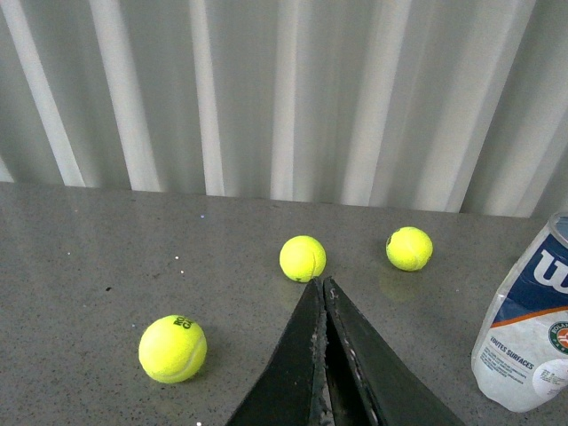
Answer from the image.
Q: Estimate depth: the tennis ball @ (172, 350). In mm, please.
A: 348 mm
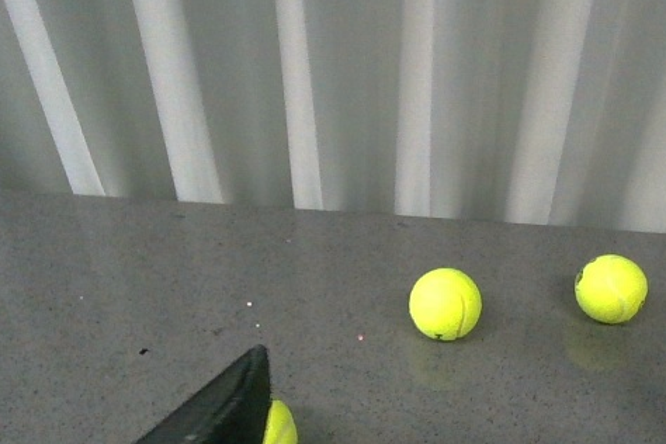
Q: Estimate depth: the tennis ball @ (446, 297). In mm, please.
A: 505 mm
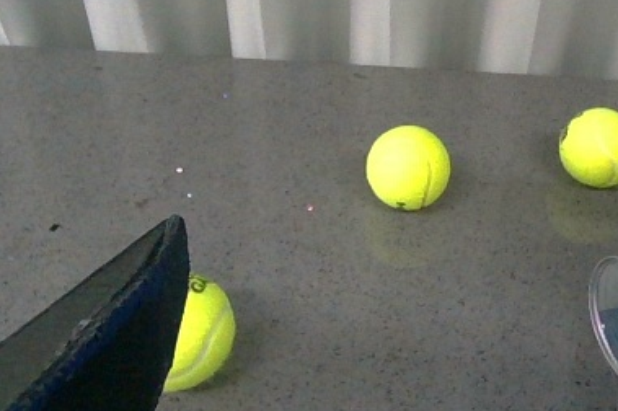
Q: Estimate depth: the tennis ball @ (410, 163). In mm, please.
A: 502 mm
